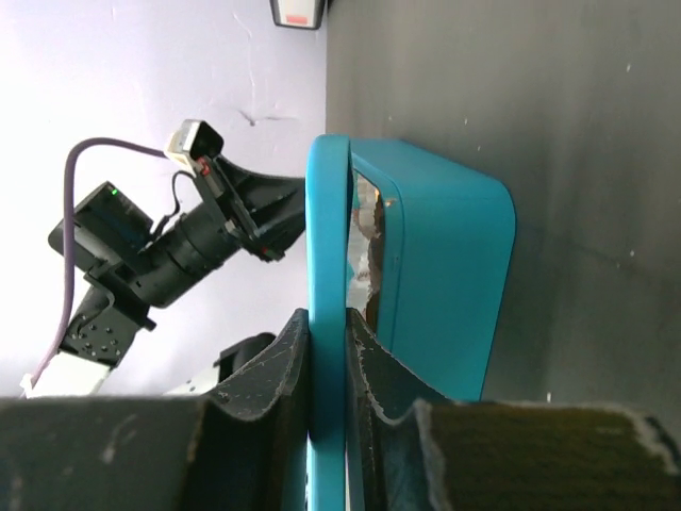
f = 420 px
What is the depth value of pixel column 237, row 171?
38.2 cm

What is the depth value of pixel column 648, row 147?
11.9 cm

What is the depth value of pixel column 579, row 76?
14.2 cm

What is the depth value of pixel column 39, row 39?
60.9 cm

